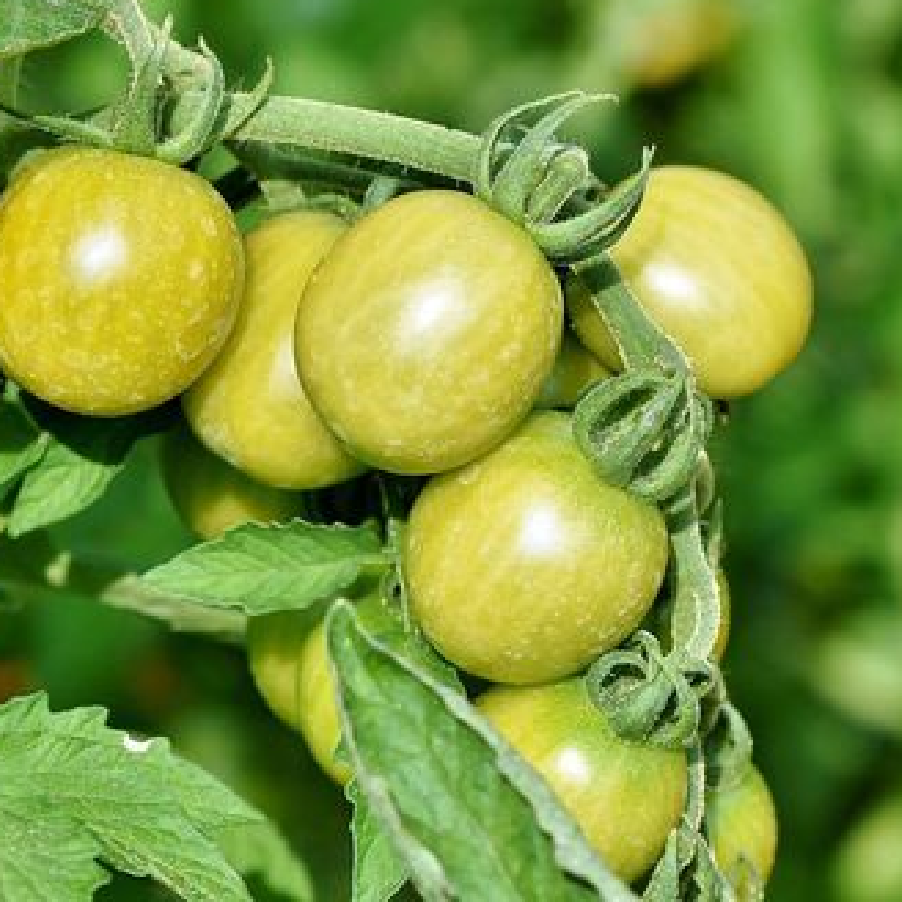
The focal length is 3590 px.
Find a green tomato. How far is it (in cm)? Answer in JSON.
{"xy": [427, 331], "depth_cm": 39.3}
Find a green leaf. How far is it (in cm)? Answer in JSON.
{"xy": [270, 567], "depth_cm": 40.5}
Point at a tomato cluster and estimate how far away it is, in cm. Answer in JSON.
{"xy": [331, 383], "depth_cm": 39.7}
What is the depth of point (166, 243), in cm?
39.4
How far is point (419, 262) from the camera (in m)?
0.391
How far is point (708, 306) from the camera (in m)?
0.418
